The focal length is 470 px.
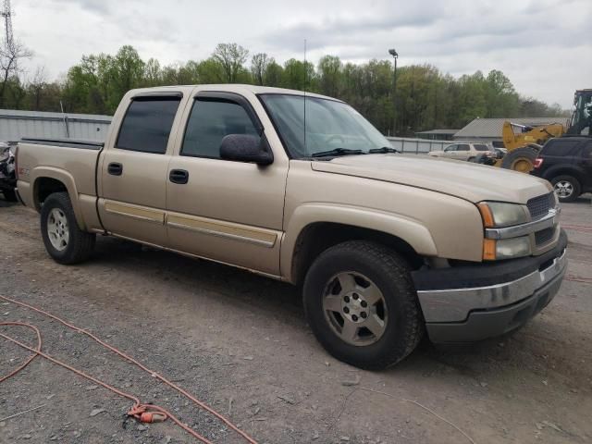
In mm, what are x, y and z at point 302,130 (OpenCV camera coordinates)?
(54, -707, 3662)

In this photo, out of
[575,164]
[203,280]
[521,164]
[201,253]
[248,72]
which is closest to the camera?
[201,253]

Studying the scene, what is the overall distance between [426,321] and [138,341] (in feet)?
6.85

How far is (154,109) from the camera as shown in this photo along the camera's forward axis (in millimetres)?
4441

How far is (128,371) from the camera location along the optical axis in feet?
10.1

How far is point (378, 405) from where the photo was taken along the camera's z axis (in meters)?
2.78

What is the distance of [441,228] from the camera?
2711 mm

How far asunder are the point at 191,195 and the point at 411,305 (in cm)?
200

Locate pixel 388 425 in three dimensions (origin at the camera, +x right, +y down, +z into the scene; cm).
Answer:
(51, 112, 259)

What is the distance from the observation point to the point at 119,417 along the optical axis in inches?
103

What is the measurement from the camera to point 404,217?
2.82 meters

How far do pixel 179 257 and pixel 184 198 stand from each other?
2.00 m

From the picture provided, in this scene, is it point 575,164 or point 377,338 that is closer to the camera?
point 377,338

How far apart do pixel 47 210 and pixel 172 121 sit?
2.19m

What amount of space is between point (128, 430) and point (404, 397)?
1598 mm

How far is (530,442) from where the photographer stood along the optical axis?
97.8 inches

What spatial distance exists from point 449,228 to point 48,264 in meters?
4.68

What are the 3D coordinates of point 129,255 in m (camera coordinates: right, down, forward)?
(-2.08, 0.42, 5.88)

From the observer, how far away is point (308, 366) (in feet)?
10.5

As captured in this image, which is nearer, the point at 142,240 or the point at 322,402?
the point at 322,402

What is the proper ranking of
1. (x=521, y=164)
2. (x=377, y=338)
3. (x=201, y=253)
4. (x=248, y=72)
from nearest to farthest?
1. (x=377, y=338)
2. (x=201, y=253)
3. (x=521, y=164)
4. (x=248, y=72)

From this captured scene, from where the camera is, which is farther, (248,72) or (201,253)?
(248,72)

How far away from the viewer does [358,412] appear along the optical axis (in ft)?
8.89
